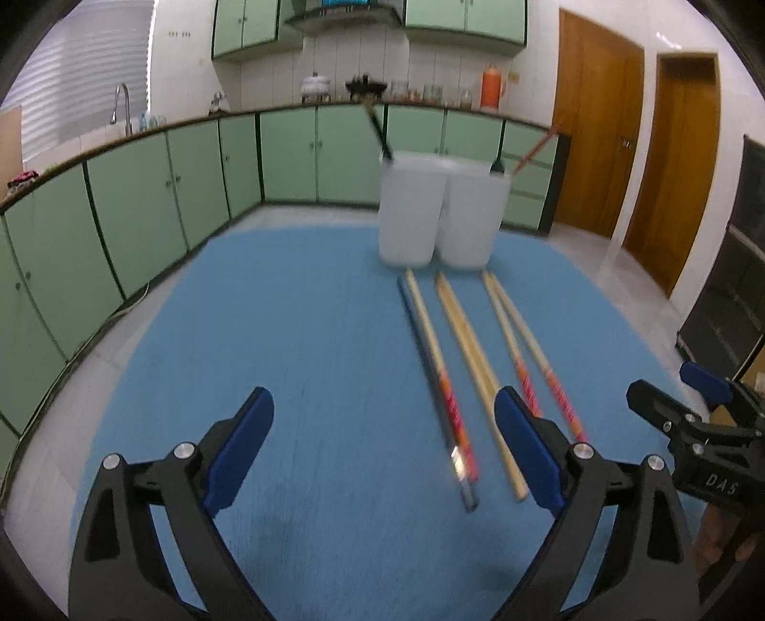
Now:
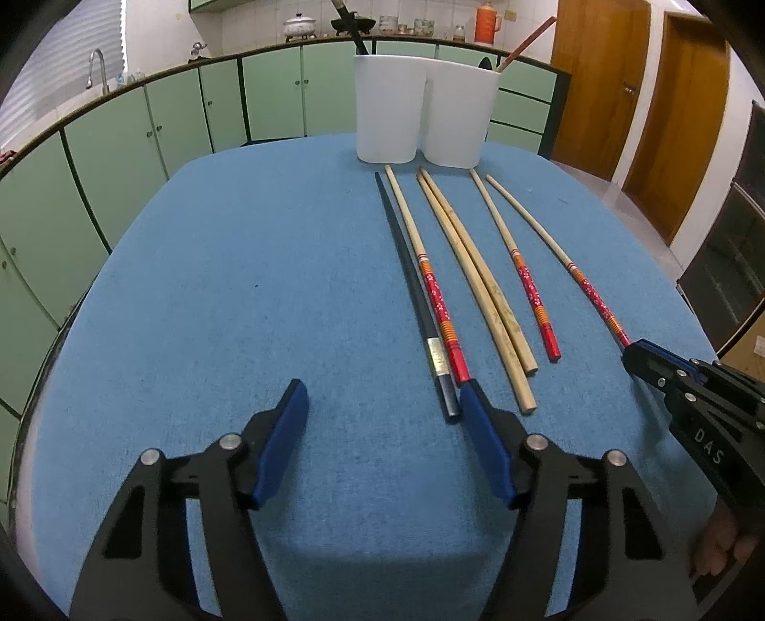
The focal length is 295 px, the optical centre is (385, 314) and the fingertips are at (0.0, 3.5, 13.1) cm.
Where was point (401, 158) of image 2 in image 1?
[420, 260]
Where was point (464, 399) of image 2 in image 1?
[479, 492]
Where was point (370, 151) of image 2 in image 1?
[392, 254]
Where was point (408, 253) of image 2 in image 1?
[431, 368]
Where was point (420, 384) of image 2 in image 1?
[443, 483]
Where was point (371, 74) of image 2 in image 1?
[396, 184]
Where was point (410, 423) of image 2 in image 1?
[433, 514]
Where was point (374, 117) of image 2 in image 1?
[398, 223]
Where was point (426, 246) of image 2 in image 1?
[444, 360]
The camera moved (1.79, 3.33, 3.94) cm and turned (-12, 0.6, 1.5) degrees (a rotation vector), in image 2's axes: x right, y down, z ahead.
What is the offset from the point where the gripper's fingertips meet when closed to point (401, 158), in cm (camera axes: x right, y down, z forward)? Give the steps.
In image 1: (420, 260)
Lens distortion: too large to triangulate
Estimated depth ≈ 28.5 cm
Right of the camera ≈ 1.7 cm
Down from the camera ≈ -16.8 cm
From the fingertips = (right, down, depth) - fingertips = (1.7, -16.8, 28.5) - (0.0, 3.5, 13.1) = (1.7, -20.3, 15.4) cm
Between the fingers? no
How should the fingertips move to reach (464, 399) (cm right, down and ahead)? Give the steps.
In image 1: (479, 492)
Lens distortion: too large to triangulate
Estimated depth ≈ 11.2 cm
Right of the camera ≈ 3.2 cm
Down from the camera ≈ 3.4 cm
From the fingertips = (right, down, depth) - fingertips = (3.2, 3.4, 11.2) - (0.0, 3.5, 13.1) = (3.2, -0.1, -1.9) cm
Between the fingers? maybe
